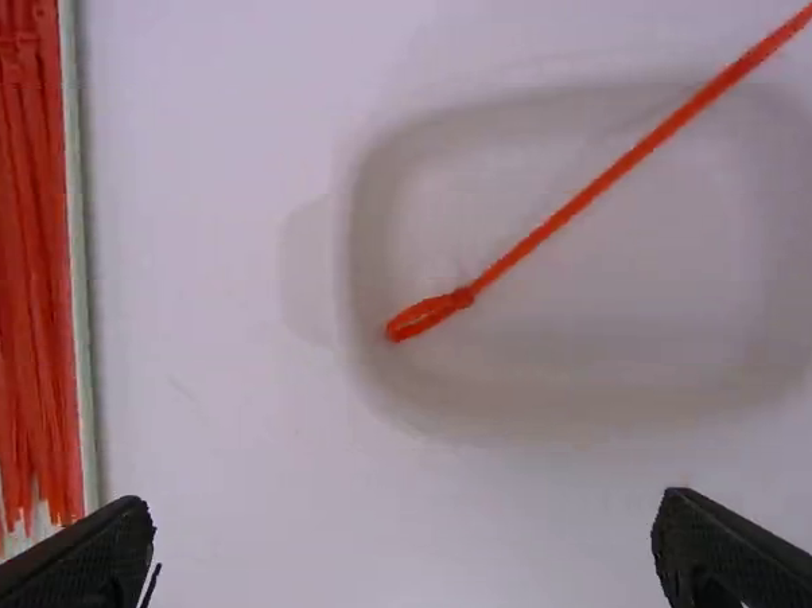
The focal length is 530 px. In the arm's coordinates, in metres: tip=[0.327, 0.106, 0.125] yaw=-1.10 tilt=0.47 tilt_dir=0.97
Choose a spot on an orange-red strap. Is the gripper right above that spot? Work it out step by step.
Orange-red strap: pixel (424, 315)
Going straight down, the gripper lands at: (485, 390)
Offset right in the image ≈ -0.029 m
Offset up in the image ≈ 0.035 m
Image right, in the arm's axes = (cos(yaw), sin(yaw)) = (cos(-1.10), sin(-1.10)) = (0.454, -0.891)
Image up, in the arm's axes = (-sin(yaw), cos(yaw)) = (0.891, 0.454)
Move = offset right × image right + offset up × image up = -0.029 × (0.454, -0.891) + 0.035 × (0.891, 0.454) = (0.018, 0.042) m
Goal = tip + move = (0.327, 0.106) + (0.018, 0.042) = (0.345, 0.148) m
Distance to move = √(0.018² + 0.042²) = 0.046 m
Lined up (within 0.02 m)? 0.046 ≥ 0.02, so no
